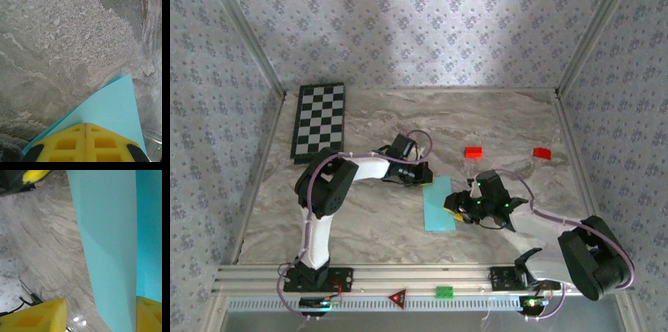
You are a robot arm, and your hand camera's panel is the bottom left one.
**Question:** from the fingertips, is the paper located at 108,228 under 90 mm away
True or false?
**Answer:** true

